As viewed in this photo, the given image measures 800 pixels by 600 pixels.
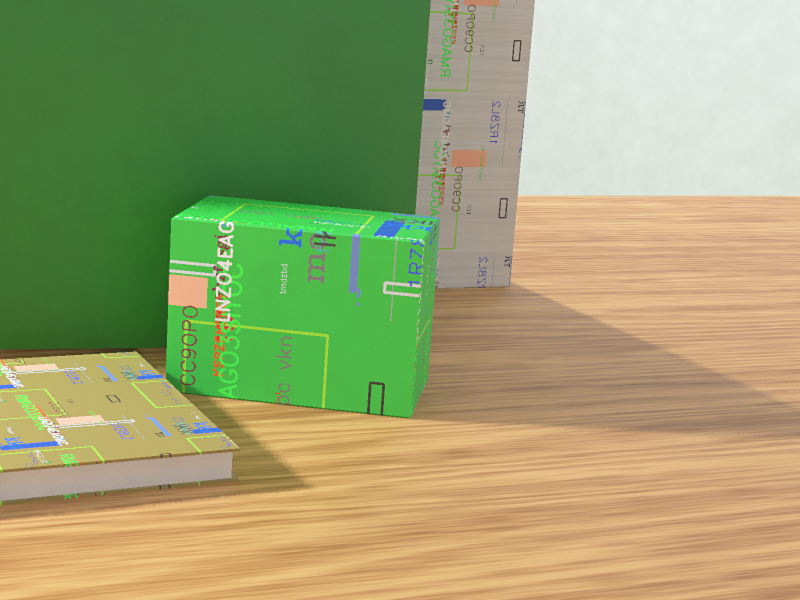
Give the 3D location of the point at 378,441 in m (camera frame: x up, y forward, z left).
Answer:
(-0.051, 0.557, 0.008)

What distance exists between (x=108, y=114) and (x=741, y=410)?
0.926ft

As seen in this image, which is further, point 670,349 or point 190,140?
point 670,349

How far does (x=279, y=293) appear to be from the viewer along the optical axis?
1.904ft

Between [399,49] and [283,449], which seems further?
[399,49]

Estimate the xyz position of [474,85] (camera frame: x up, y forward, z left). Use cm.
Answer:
(10.8, 77.8, -3.8)

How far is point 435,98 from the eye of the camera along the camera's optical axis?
772 millimetres

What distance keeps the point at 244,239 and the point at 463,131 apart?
9.16 inches

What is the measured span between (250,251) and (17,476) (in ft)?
0.462

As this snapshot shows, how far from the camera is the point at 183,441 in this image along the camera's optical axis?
507 mm

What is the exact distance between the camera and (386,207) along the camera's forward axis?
662mm

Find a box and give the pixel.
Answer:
(301, 305)

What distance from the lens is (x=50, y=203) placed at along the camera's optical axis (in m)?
0.621

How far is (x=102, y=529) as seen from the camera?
461 mm

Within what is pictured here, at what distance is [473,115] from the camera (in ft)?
2.567

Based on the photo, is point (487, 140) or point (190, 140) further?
point (487, 140)

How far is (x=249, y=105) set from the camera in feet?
2.081

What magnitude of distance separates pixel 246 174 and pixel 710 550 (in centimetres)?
26.3
